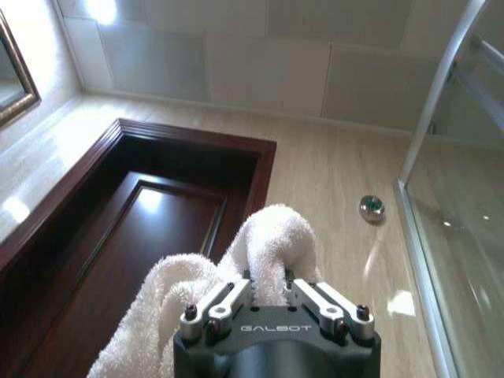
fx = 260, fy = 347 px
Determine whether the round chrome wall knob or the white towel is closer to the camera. The white towel
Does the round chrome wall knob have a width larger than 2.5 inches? Yes
